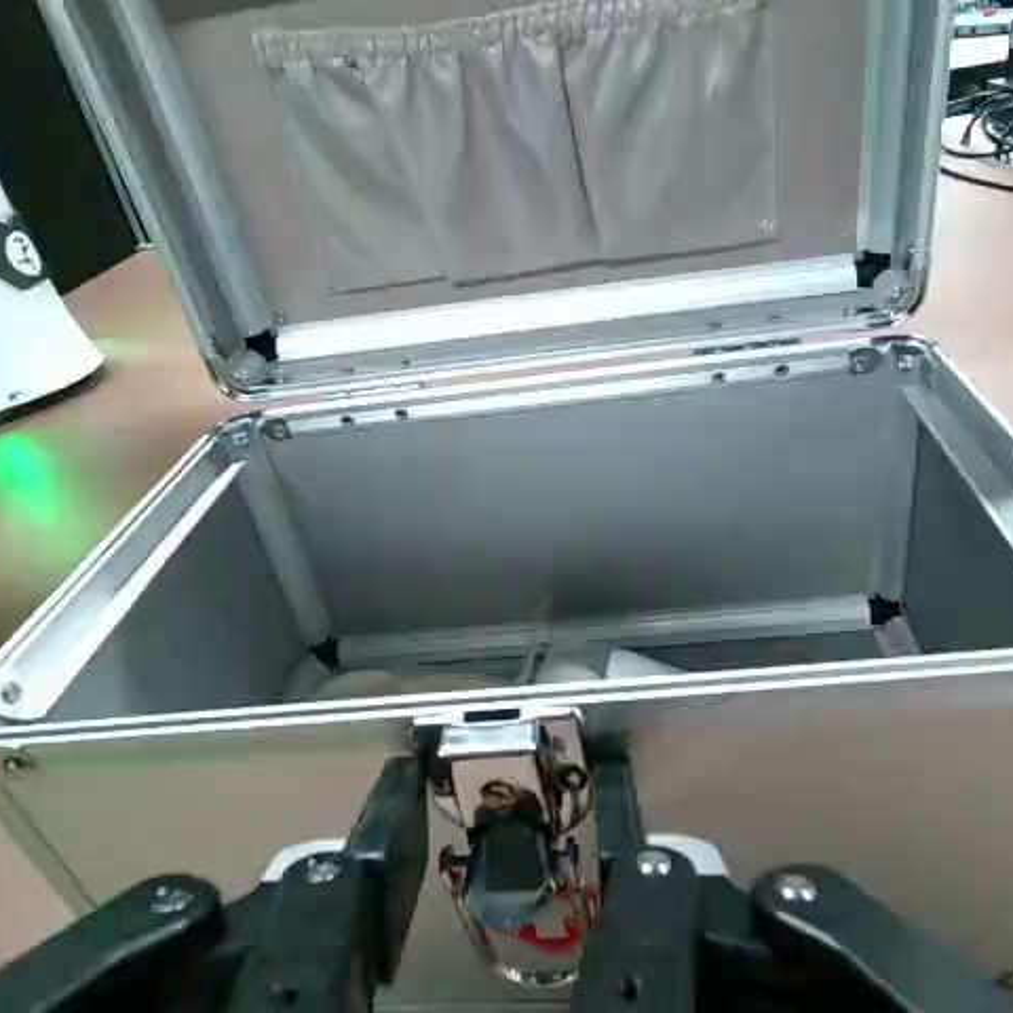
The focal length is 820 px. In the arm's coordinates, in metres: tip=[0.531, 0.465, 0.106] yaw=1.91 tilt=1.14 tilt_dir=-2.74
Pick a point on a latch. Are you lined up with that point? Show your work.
Latch: at (511, 857)
Where the gripper would land if lowered straight down: (511, 796)
Offset right in the picture ≈ 0.001 m
Offset up in the picture ≈ -0.013 m
Picture right, in the arm's axes = (cos(yaw), sin(yaw)) = (cos(1.91), sin(1.91)) = (-0.333, 0.943)
Picture up, in the arm's axes = (-sin(yaw), cos(yaw)) = (-0.943, -0.333)
Move = offset right × picture right + offset up × picture up = 0.001 × (-0.333, 0.943) + (-0.013) × (-0.943, -0.333) = (0.012, 0.005) m
Goal = tip + move = (0.531, 0.465) + (0.012, 0.005) = (0.543, 0.470) m
Length of the move = √(0.012² + 0.005²) = 0.013 m
Lined up (within 0.02 m)? 0.013 < 0.02, so yes
